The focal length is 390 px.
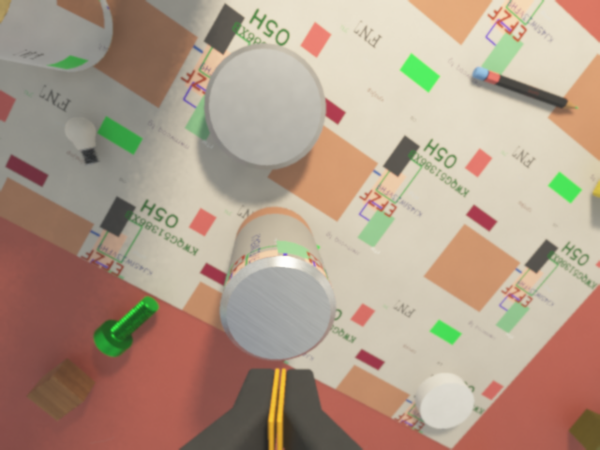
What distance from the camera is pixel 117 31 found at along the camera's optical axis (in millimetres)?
278

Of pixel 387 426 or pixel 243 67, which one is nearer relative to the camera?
pixel 243 67

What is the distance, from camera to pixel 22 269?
1.058 feet

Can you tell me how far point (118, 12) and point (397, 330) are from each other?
346 millimetres

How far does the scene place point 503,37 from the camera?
0.988 ft

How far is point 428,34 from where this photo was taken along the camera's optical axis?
0.296 m

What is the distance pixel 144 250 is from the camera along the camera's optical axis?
1.067ft

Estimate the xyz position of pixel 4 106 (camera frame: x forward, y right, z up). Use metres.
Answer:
(0.285, -0.217, 0.087)

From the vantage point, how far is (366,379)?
1.250 feet

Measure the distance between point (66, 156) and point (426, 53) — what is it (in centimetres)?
28.8

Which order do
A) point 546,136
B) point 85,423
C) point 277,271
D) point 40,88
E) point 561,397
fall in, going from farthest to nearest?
point 561,397
point 85,423
point 546,136
point 40,88
point 277,271

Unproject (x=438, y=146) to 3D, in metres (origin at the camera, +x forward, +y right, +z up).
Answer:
(0.321, 0.114, 0.065)

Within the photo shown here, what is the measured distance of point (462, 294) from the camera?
363 mm

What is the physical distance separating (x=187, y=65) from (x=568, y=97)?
0.306 m

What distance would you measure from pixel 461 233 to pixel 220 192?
0.699 ft

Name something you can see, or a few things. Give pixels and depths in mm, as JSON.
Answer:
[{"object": "can", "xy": [277, 288], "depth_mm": 212}, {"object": "bulb", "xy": [82, 138], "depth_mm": 280}, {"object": "pencil", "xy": [521, 88], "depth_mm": 306}, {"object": "bolt", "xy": [119, 332], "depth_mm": 320}, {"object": "cap", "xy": [444, 400], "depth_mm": 378}]

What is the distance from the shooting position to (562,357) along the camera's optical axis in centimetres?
39.5

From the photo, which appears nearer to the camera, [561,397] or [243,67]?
[243,67]
